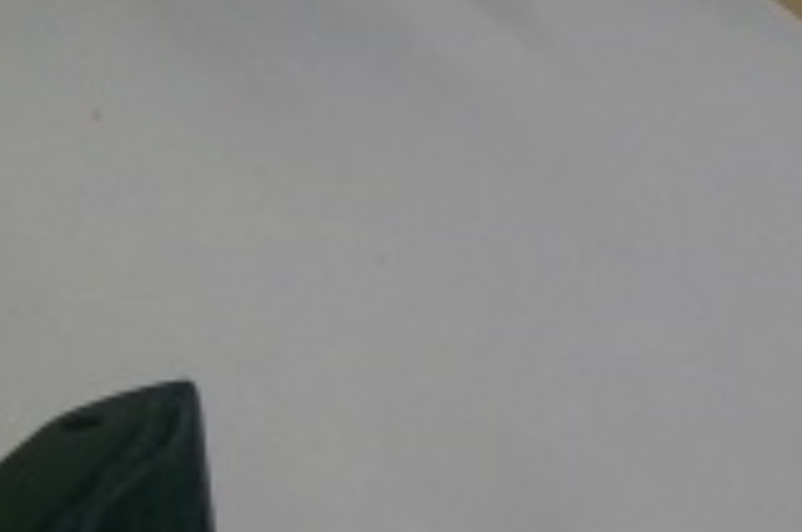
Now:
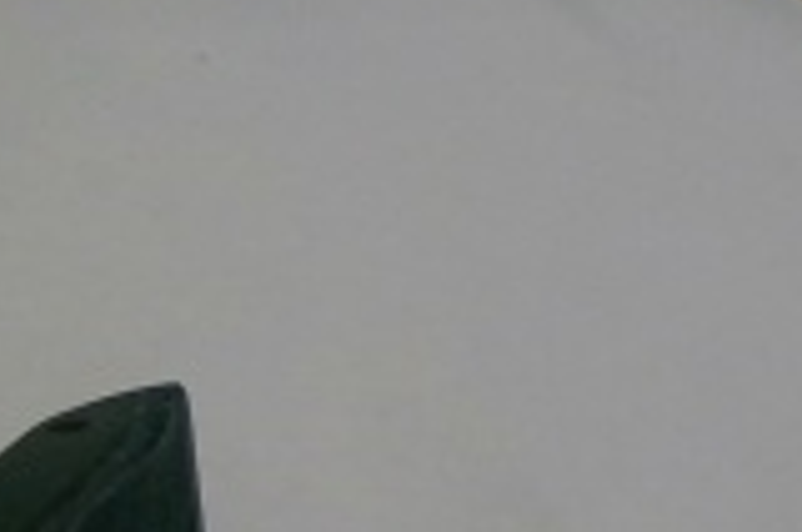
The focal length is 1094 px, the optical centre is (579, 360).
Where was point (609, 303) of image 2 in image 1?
[548, 373]
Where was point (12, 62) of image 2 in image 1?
out of view
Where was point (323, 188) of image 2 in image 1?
[228, 259]
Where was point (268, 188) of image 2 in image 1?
[165, 264]
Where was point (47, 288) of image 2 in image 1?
out of view
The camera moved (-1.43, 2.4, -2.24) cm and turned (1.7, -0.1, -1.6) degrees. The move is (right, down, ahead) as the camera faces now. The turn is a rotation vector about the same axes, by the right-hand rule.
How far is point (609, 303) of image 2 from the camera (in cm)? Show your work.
In image 1: (548, 373)
Lens distortion: small
With the camera's turn undone = (548, 373) rotated by (-1.7, 0.1, 1.6) degrees = (549, 405)
Disparity in y = 405 - 303 = 102 px
Pixels from centre = 405 - 360 = 45 px
Depth = (focal length * move down - pixels from centre * move ahead) / disparity = (1094 * 2.4 - 45 * (-2.24)) / 102 = (2625.6 - (-100.8)) / 102 = 2726.4 / 102 = 26.7 cm
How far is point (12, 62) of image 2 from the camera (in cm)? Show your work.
In image 1: out of view, so can't triangulate
Depth ~ 24.8 cm
